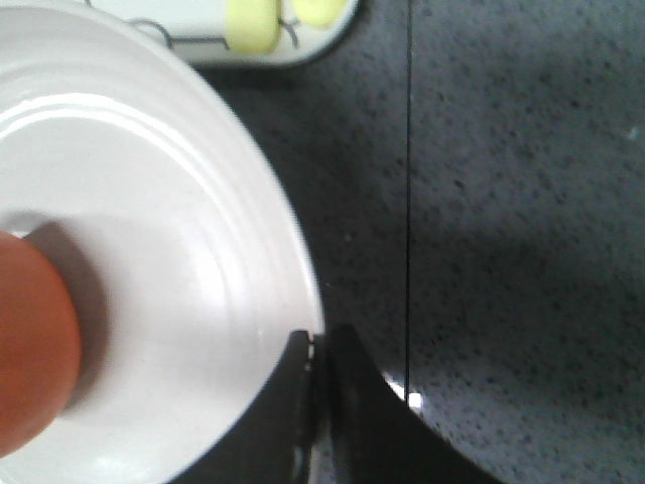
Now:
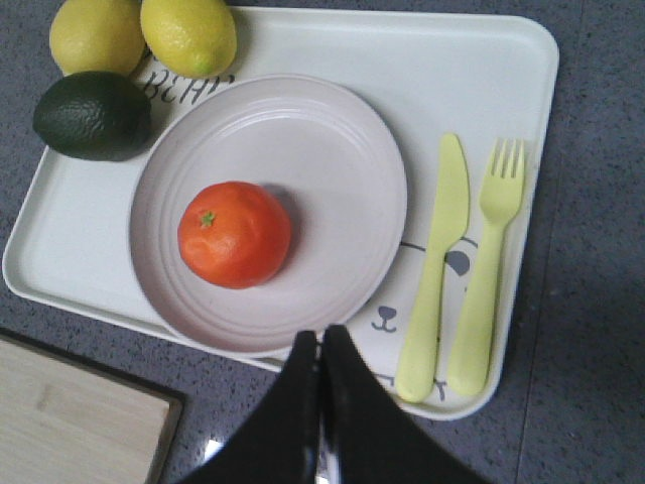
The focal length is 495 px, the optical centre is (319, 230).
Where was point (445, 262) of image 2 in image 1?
out of view
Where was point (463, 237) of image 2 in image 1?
out of view
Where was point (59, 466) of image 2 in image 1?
out of view
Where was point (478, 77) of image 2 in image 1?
out of view
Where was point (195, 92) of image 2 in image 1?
out of view
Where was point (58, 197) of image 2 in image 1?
out of view
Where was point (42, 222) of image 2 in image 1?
out of view
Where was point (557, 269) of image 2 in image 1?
out of view
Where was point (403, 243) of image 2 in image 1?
out of view
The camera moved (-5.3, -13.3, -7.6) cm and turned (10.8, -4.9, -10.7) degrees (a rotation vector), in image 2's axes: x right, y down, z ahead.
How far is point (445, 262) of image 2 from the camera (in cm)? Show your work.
In image 1: out of view, so can't triangulate
Estimated depth ≈ 31.2 cm
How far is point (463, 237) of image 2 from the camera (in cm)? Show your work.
In image 1: out of view, so can't triangulate
Estimated depth ≈ 31.4 cm
